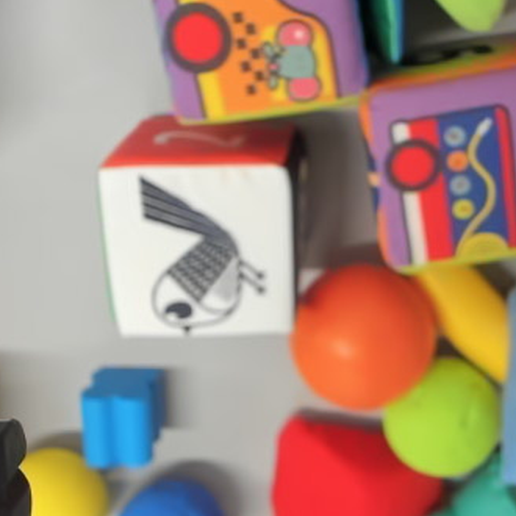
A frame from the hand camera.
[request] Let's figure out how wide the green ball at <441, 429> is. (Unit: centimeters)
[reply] 6 centimetres
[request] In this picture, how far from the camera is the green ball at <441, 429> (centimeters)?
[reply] 39 centimetres
